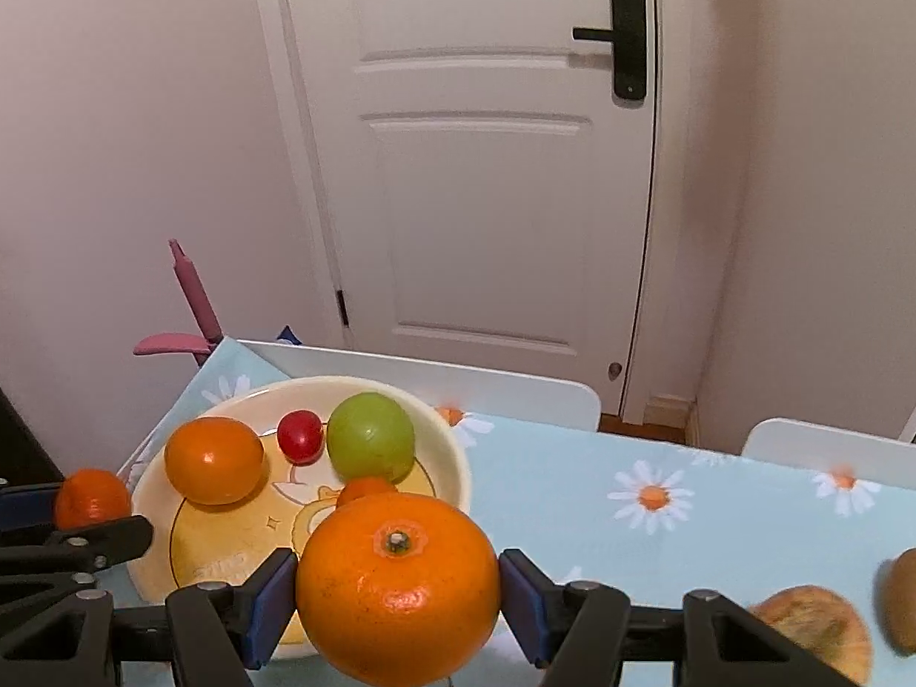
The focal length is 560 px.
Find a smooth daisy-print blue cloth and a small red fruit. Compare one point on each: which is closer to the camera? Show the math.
Smooth daisy-print blue cloth: at (651, 519), depth ≈ 29.2 cm
Small red fruit: at (301, 432), depth ≈ 34.2 cm
Compare the depths: 29.2 < 34.2
Answer: smooth daisy-print blue cloth
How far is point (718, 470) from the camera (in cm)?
30.7
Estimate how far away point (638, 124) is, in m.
0.881
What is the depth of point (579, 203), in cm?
104.6
